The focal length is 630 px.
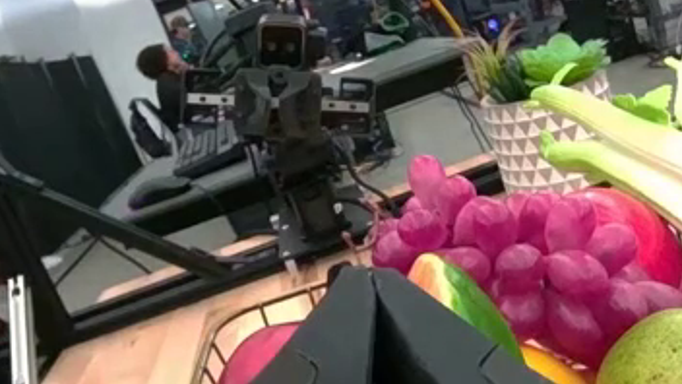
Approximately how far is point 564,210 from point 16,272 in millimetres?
685

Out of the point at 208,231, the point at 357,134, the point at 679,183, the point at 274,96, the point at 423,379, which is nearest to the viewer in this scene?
the point at 423,379

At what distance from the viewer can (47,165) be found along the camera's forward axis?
4715 mm

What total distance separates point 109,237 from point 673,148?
0.638m

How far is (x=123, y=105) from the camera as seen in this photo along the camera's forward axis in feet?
17.395

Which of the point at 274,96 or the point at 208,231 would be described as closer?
the point at 274,96

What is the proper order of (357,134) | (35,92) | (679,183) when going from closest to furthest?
(679,183) < (357,134) < (35,92)

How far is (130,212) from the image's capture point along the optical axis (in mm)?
1075

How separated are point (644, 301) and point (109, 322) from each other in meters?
0.683

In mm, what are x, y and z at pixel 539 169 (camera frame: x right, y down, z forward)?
(201, -23, 647)

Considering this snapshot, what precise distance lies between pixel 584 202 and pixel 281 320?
0.438 meters

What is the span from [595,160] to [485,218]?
0.434ft

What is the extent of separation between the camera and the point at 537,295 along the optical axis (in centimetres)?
23.0

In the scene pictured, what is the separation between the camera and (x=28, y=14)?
501.7 cm

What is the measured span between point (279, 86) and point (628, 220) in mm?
360

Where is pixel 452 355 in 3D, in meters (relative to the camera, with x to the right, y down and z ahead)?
(0.013, 0.019, 0.073)

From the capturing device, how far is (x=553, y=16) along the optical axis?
17.491ft

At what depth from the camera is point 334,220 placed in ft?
2.523

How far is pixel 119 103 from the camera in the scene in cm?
530.2

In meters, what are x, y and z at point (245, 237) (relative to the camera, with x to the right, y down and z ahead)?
(-0.146, 0.068, 0.947)

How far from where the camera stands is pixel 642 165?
0.981ft

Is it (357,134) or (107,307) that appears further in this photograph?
(107,307)

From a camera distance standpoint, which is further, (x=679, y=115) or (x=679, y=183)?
(x=679, y=115)
